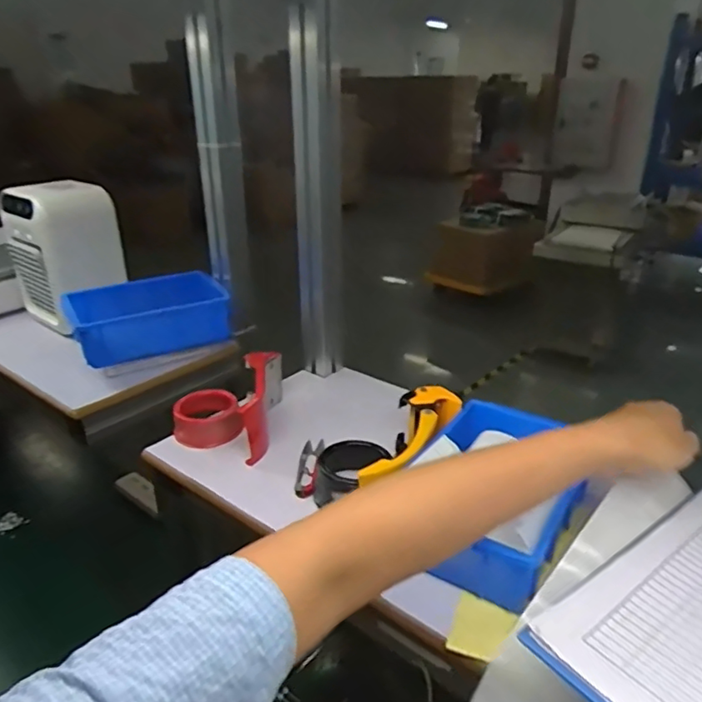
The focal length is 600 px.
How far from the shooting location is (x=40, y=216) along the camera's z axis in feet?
2.671

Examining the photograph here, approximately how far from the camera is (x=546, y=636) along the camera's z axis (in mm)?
352

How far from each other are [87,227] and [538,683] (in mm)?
814

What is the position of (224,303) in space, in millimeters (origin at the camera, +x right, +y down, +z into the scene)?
(-167, -63, 788)

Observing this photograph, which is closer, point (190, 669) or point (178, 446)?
point (190, 669)

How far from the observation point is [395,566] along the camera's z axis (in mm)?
368

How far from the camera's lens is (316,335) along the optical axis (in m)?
0.821

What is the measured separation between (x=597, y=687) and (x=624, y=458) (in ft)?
0.486

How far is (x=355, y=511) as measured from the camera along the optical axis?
1.189 feet

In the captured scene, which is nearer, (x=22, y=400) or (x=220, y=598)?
(x=220, y=598)

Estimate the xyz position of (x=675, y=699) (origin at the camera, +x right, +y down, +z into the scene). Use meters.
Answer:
(0.174, 0.187, 0.320)

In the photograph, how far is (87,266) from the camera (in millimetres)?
964

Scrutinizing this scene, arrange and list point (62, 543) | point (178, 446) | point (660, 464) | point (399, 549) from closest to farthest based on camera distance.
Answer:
point (399, 549) → point (660, 464) → point (178, 446) → point (62, 543)

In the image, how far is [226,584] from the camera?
0.319 meters

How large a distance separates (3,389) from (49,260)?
0.599 metres

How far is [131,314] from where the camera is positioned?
2.410ft

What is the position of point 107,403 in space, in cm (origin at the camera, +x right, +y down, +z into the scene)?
(-29.2, 6.4, 71.5)

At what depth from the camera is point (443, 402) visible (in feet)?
2.007

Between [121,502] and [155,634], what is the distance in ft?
3.434

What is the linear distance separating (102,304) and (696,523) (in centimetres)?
68.4

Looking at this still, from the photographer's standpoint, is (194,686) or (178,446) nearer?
(194,686)

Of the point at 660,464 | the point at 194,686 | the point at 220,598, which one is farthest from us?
the point at 660,464

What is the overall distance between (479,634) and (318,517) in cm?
19.4
